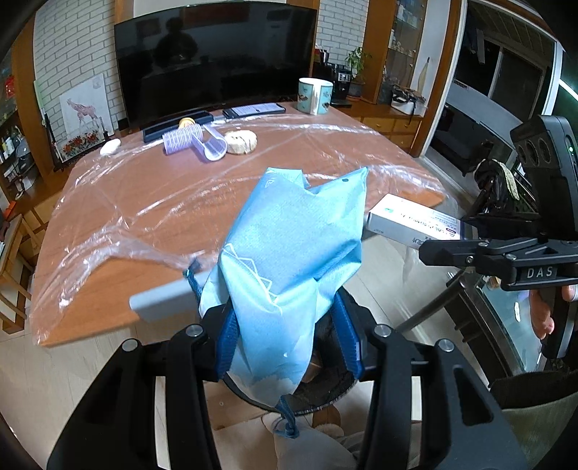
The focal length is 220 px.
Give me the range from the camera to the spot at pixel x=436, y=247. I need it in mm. approximately 129 mm
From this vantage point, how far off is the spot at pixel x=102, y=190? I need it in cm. approximately 26.4 cm
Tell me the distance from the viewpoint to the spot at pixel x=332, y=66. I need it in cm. approximately 129.9 cm
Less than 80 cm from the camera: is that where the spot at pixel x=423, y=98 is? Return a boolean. false
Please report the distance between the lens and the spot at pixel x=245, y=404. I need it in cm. approximately 38.6 cm
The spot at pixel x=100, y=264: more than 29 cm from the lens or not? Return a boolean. false
